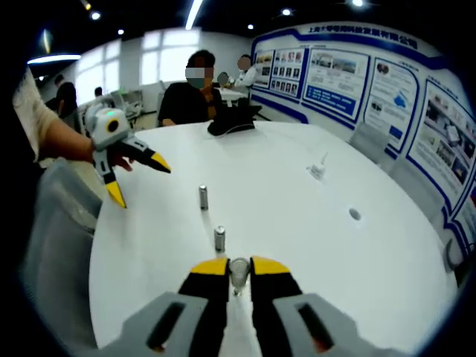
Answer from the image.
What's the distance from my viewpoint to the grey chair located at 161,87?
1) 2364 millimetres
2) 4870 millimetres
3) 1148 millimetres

1

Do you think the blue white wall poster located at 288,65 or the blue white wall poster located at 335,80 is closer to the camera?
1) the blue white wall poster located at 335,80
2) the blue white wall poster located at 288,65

1

